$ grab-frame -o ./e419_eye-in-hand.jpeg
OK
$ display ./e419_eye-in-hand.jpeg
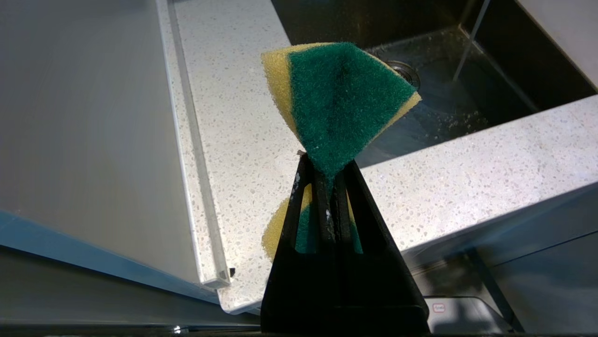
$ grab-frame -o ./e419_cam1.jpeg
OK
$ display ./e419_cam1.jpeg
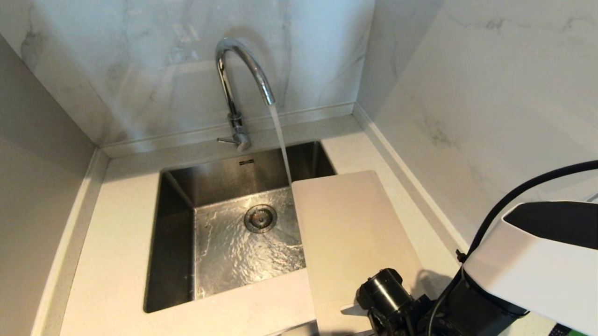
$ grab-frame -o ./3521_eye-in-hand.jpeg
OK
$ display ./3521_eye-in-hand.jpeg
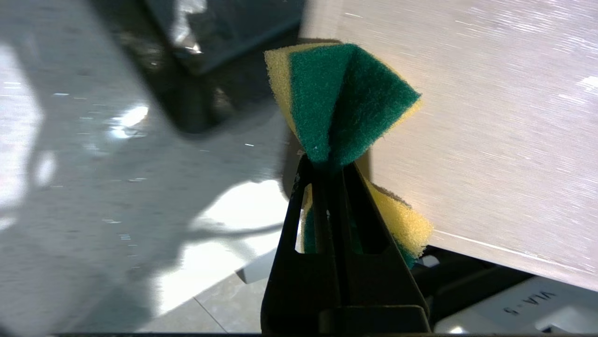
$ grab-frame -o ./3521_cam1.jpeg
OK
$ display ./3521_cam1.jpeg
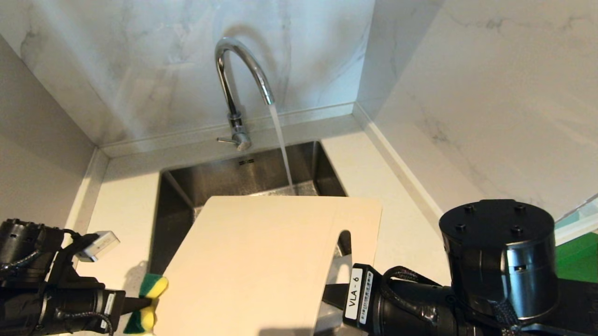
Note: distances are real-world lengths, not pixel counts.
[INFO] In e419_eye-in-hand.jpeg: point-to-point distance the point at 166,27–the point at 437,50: 0.627 metres
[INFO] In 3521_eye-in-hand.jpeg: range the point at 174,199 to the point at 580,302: 0.403 metres
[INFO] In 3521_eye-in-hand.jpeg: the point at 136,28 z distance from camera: 0.157 metres
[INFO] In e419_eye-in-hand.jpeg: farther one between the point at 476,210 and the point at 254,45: the point at 254,45
